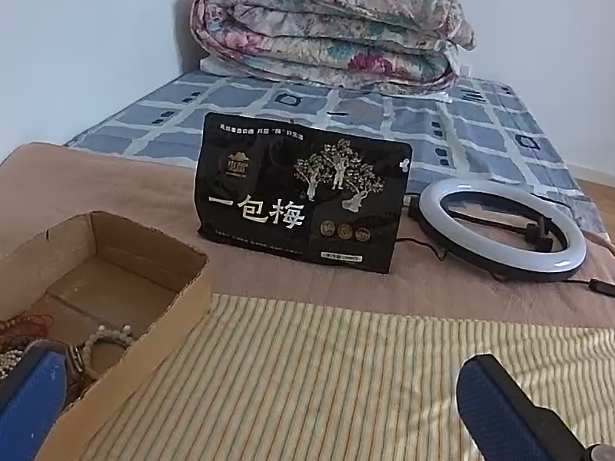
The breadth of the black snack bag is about 14.6 centimeters.
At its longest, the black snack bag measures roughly 23.3 centimeters.
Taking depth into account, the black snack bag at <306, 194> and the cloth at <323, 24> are 78.9 centimeters apart.
